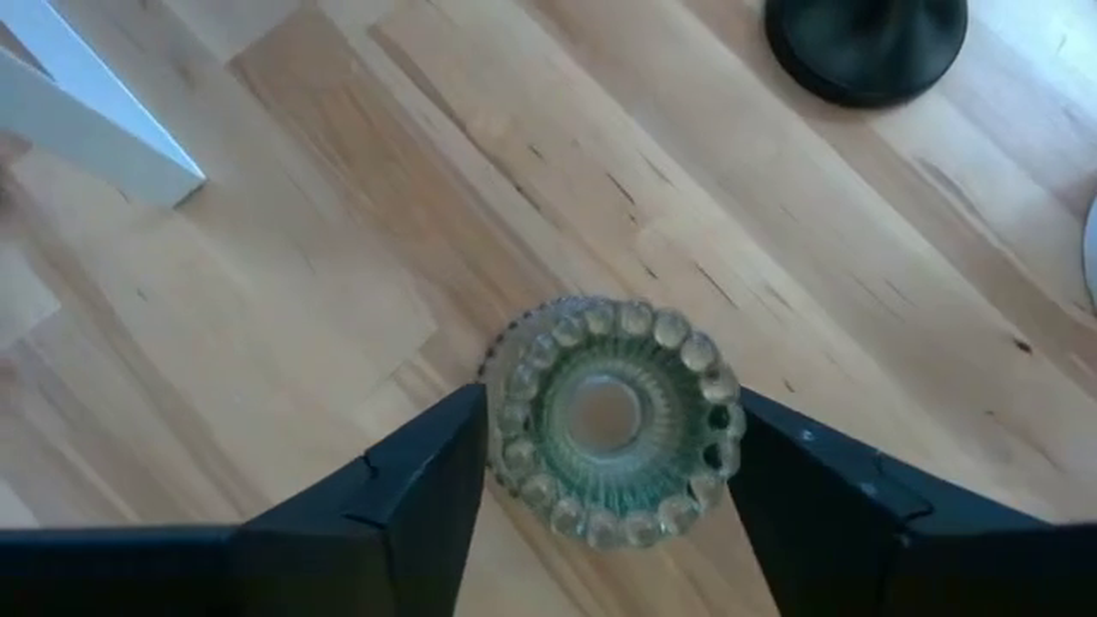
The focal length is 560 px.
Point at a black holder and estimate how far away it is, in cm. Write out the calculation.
Position in the image: (866, 50)
Endpoints: (775, 53), (957, 53)
Apparent span = 957 - 775 = 182 px
Actual span: about 6.1 cm
Depth = focal length * actual span / apparent span = 560 * 6.1 / 182 = 18.8 cm
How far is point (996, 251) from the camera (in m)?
0.185
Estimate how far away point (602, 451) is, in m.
0.093
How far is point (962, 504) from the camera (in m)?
0.062
